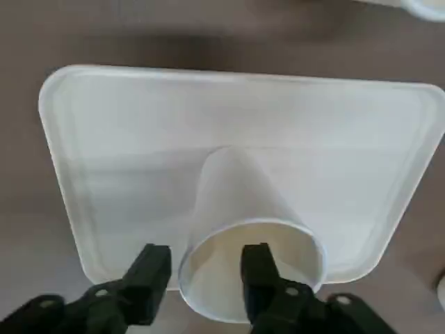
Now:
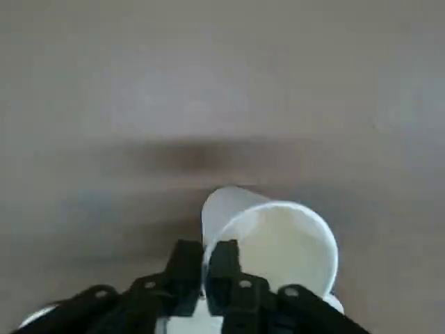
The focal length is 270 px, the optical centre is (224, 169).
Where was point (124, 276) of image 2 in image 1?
[176, 32]
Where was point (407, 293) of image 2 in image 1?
out of view
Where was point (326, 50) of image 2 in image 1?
out of view
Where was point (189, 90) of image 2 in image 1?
out of view
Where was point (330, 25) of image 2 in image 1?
out of view
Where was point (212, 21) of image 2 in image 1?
out of view
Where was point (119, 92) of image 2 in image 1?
out of view
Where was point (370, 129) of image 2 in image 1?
out of view
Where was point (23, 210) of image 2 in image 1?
out of view
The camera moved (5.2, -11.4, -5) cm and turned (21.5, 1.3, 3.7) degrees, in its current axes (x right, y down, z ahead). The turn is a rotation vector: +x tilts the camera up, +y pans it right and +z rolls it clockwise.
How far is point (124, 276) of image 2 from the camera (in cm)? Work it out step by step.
In image 1: (176, 32)
Lens distortion: small
With the camera's turn undone = (176, 32) rotated by (-21.5, -1.3, -3.7) degrees = (170, 146)
Shift in y = 146 - 276 = -130 px
Pixels from centre = 146 - 169 = -23 px
Depth = (focal length * move down - pixels from centre * move ahead) / shift = (270 * (-11.4) - (-23) * (-5)) / (-130) = (-3078 - 115) / (-130) = -3193 / (-130) = 24.6 cm
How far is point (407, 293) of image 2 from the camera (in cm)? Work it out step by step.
In image 1: out of view, so can't triangulate
Estimated depth: about 28.7 cm
